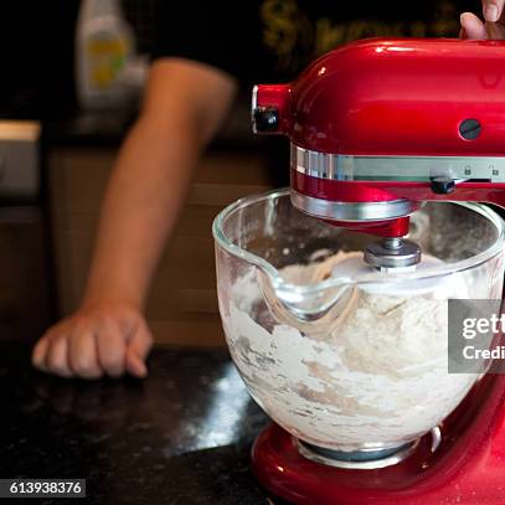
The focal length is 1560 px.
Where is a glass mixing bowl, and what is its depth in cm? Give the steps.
Pixel: (350, 319)
Opposite edges: (221, 312), (499, 297)
Span in the image = √((499 − 221)² + (312 − 297)²) = 278 px
True span ≈ 23.5 cm
Depth = focal length × true span ÷ span in the image = 1560 × 23.5 ÷ 278 = 131.9 cm
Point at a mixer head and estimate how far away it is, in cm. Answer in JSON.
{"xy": [469, 128], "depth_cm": 125.5}
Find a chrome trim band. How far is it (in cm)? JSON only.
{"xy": [457, 169], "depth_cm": 127.0}
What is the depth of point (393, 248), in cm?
135.1
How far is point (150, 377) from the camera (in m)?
1.611
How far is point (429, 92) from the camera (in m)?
1.249
